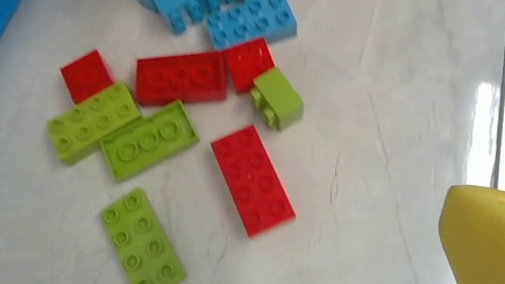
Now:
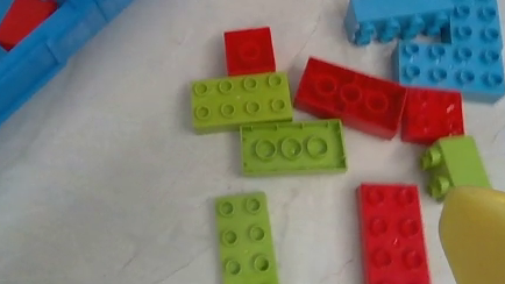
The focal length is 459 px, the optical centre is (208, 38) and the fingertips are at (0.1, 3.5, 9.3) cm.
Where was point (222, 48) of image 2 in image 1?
[64, 83]
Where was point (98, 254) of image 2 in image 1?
out of view
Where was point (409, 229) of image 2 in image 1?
[256, 162]
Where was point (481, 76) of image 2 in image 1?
[273, 17]
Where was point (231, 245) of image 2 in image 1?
[125, 244]
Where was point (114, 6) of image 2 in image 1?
out of view
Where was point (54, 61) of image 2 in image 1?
out of view
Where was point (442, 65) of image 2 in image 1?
[243, 21]
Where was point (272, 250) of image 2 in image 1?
[163, 232]
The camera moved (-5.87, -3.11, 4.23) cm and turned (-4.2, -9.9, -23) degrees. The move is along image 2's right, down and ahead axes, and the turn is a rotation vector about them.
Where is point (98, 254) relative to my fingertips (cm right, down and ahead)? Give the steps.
Match in image 1: out of view, so can't triangulate
Depth by eye ≈ 27.9 cm
Right of the camera = (x - centre x) · depth / focal length = (98 - 208) · 27.9 / 459 = -6.7 cm
Down from the camera = (y - centre y) · depth / focal length = (254 - 38) · 27.9 / 459 = 13.1 cm
Offset = (right, down, depth) - fingertips = (-6.7, 13.1, 27.9) - (0.1, 3.5, 9.3) = (-6.8, 9.6, 18.6) cm
Would the fingertips close on that exact spot? no
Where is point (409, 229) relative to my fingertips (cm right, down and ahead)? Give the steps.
Match in image 1: (256, 162)
Lens distortion: small
With the camera's turn undone = (256, 162) rotated by (4.2, 9.9, 23) degrees = (288, 154)
Shift in x = 288 - 409 = -121 px
Pixels from centre = 288 - 208 = 80 px
Depth = (focal length · move right - pixels from centre · move ahead) / shift = (459 · (-5.87) - 80 · 4.23) / (-121) = (-2694.33 - 338.4) / (-121) = -3032.73 / (-121) = 25.1 cm
Right of the camera ≈ 11.1 cm
Down from the camera ≈ 10.5 cm
Offset = (right, down, depth) - fingertips = (11.1, 10.5, 25.1) - (0.1, 3.5, 9.3) = (11.0, 7.0, 15.8) cm
Would the fingertips close on that exact spot? no
